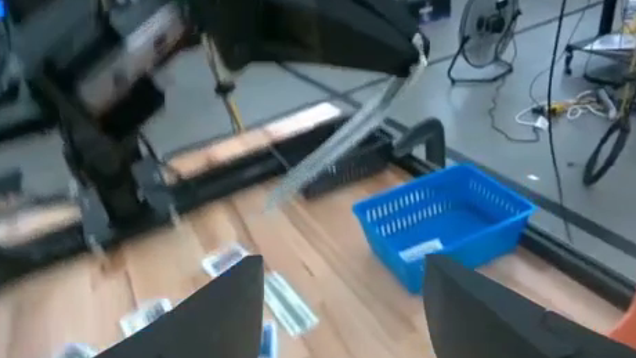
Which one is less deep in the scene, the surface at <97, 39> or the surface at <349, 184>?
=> In the depth comparison of the surface at <97, 39> and the surface at <349, 184>, the closer one is the surface at <97, 39>.
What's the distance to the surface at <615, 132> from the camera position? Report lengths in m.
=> The range from the camera to the surface at <615, 132> is 1.92m.
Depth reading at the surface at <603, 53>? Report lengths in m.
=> From where the picture was taken, the surface at <603, 53> is about 2.61m away.
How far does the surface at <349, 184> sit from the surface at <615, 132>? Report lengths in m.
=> The vector from the surface at <615, 132> to the surface at <349, 184> has a length of 1.79m.
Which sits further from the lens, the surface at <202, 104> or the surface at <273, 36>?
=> Between the surface at <273, 36> and the surface at <202, 104>, the greater distance from the camera belongs to the surface at <202, 104>.
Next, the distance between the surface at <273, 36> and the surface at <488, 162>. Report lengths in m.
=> As the crow flies, the surface at <273, 36> to the surface at <488, 162> is 2.14m.
